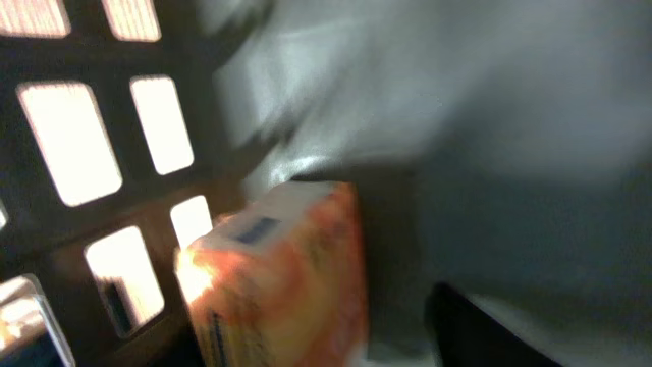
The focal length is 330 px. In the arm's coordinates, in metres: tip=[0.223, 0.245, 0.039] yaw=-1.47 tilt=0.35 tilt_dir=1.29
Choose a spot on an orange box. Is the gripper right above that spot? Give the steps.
Orange box: at (286, 275)
Where the gripper would land: (325, 301)
Error right in the picture ≈ -0.001 m
Error up in the picture ≈ 0.022 m
Picture right, in the arm's axes = (cos(yaw), sin(yaw)) = (cos(-1.47), sin(-1.47)) = (0.101, -0.995)
Picture up, in the arm's axes = (-sin(yaw), cos(yaw)) = (0.995, 0.101)
Move = error right × picture right + error up × picture up = -0.001 × (0.101, -0.995) + 0.022 × (0.995, 0.101) = (0.022, 0.003) m
Target = tip + move = (0.223, 0.245) + (0.022, 0.003) = (0.245, 0.248) m
Length of the move = √(0.022² + 0.003²) = 0.022 m
Lined up (within 0.02 m)? 0.022 ≥ 0.02, so no
